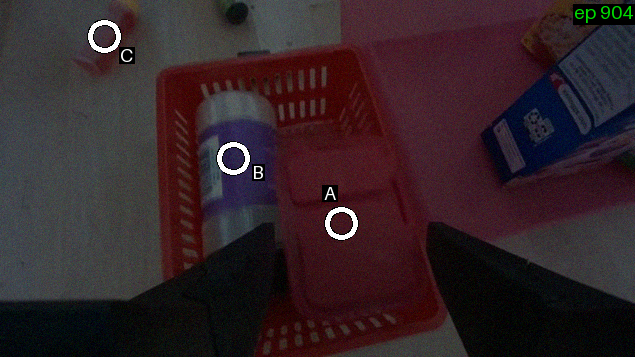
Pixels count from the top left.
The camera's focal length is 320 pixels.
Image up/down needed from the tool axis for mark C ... up
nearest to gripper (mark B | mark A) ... mark A
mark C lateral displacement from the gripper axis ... left 17cm
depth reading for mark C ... 23cm
